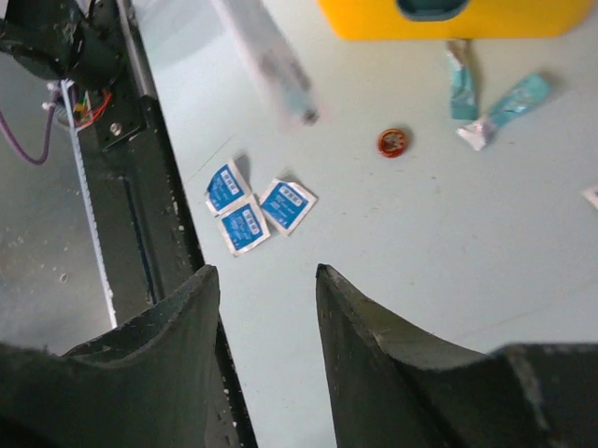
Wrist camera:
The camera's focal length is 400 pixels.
(1) At what distance from the camera does the point at (560, 166) appear? (Unit: millimeters) No need to be exact.
Solution: 331
(2) Roughly how far is the point at (263, 82) from the point at (187, 354) in the actual scene? (Unit: millimeters) No need to be exact.
Solution: 384
(3) Find the depth of the point at (115, 89). (Unit: millimeters) No need to be exact.
Solution: 482
(4) depth of the point at (263, 82)
(Unit: millimeters) No need to be exact.
Solution: 427
(5) Work out how far the point at (345, 142) is from the camera's viewpoint. (Unit: millimeters) No need to be exact.
Solution: 390
(6) Depth to the point at (548, 249), please. (Unit: millimeters) No need to be exact.
Solution: 328
(7) Tell me the distance from the viewpoint to the point at (187, 354). (Unit: millimeters) No need to be exact.
Solution: 88
